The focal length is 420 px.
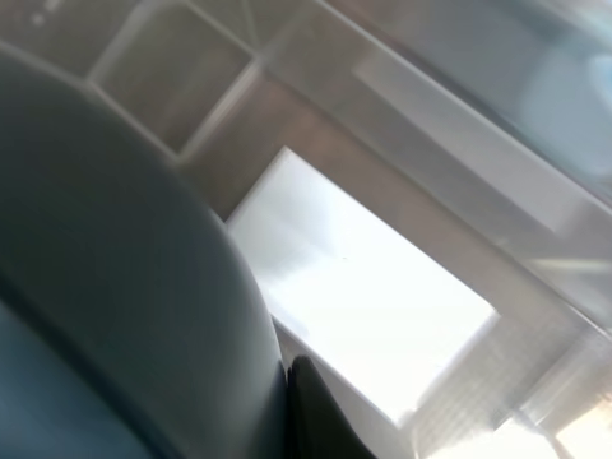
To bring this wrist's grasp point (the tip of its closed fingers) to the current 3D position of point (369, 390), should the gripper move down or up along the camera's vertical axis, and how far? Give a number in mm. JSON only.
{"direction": "down", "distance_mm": 44}

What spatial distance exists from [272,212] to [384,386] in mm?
101

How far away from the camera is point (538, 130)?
201mm

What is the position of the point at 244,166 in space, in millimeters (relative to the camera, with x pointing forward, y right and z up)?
(213, -32, 33)

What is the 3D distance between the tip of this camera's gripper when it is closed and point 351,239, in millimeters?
120

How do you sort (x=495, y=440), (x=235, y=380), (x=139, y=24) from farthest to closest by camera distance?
(x=139, y=24)
(x=495, y=440)
(x=235, y=380)

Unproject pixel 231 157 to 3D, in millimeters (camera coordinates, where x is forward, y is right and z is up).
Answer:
(213, -39, 38)

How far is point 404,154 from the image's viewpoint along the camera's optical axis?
0.207m

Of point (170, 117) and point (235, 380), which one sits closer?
point (235, 380)

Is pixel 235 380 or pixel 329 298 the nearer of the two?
pixel 235 380

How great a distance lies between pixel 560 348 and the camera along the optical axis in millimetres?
197

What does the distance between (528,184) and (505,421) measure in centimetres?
11.1

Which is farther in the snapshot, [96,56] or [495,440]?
[96,56]

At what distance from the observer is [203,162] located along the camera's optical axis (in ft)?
0.704

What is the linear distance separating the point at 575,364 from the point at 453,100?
5.26 inches

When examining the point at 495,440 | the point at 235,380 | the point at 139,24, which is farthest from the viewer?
the point at 139,24

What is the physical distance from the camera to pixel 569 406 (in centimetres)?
19.6

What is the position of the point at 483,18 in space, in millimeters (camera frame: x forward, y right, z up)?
(205, 85, 101)

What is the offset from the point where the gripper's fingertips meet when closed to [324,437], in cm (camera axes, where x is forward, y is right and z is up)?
(-3.5, 1.2, 0.4)

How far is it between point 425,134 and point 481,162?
29 mm

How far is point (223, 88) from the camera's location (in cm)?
21.6

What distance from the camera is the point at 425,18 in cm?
20.8

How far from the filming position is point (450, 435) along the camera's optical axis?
20.0cm

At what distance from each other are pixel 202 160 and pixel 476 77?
141mm

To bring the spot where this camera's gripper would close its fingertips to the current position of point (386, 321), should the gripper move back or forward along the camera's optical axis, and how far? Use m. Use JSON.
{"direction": "forward", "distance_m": 0.109}

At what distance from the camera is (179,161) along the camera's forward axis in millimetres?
216
